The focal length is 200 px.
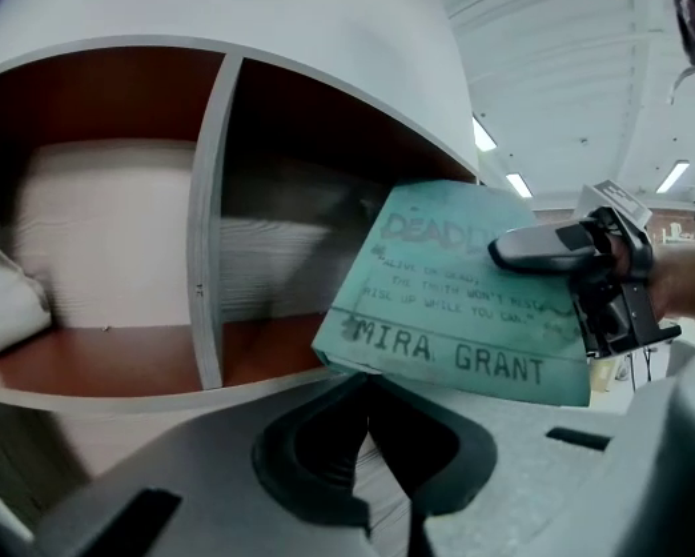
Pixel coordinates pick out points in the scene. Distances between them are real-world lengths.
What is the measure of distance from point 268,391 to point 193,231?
10.2 cm

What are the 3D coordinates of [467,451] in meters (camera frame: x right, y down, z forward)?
(0.031, 0.046, 0.038)

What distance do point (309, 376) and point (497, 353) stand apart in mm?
120

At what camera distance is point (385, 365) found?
0.101m

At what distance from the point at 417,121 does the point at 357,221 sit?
28.7cm

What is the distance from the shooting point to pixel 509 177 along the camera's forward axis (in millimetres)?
2358

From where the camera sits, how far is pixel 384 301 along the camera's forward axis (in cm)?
12.2

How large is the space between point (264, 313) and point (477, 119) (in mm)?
2235

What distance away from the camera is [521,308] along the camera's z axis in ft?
0.340

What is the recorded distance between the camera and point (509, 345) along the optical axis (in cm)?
9.4

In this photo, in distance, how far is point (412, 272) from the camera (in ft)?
0.425

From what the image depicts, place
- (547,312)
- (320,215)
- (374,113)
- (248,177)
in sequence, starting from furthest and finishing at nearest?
(320,215), (248,177), (374,113), (547,312)

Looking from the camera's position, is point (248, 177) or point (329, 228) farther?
point (329, 228)

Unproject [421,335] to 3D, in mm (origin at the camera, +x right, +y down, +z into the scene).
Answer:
(42, 32, 107)

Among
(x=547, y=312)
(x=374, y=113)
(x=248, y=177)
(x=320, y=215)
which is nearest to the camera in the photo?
(x=547, y=312)

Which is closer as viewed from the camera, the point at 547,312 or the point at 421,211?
the point at 547,312

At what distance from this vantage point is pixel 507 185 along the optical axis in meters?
3.086

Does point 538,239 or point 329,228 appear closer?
point 538,239

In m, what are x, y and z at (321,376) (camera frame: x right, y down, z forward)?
(-0.019, 0.069, 0.133)

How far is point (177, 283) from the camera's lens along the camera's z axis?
18.0 centimetres

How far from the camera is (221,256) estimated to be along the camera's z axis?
204 millimetres

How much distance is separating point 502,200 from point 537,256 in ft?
0.285

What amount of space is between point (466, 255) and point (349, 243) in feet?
0.601
